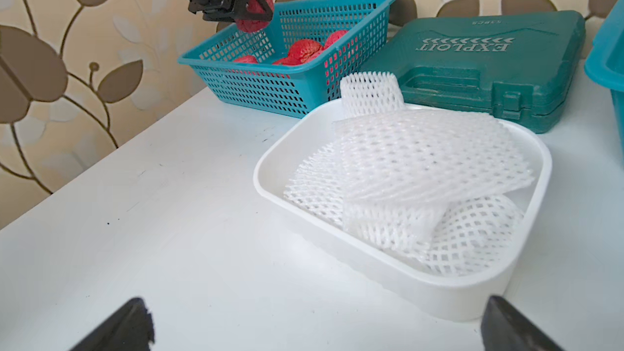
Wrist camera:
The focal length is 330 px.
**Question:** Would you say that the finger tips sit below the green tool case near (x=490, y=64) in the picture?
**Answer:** yes

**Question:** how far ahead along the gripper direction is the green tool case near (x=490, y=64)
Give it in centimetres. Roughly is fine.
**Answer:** 31 centimetres

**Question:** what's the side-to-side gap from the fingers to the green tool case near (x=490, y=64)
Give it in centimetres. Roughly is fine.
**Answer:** 20 centimetres to the right

